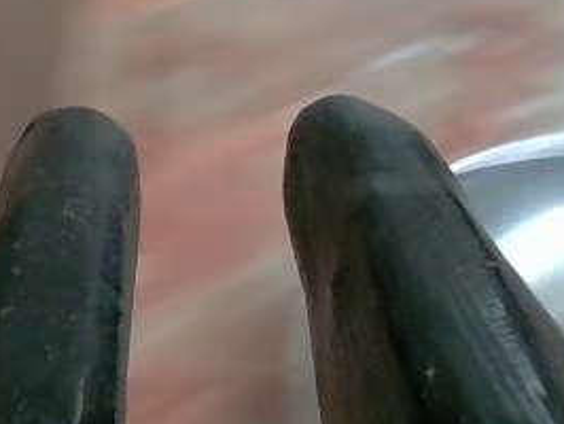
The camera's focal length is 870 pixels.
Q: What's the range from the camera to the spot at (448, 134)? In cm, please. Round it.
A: 35 cm
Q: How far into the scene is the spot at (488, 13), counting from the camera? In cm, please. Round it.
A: 45 cm
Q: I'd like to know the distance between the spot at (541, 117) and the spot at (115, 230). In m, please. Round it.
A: 0.31 m
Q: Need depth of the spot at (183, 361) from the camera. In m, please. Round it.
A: 0.25 m
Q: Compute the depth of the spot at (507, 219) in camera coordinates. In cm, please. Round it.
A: 28 cm
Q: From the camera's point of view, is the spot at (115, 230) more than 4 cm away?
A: Yes
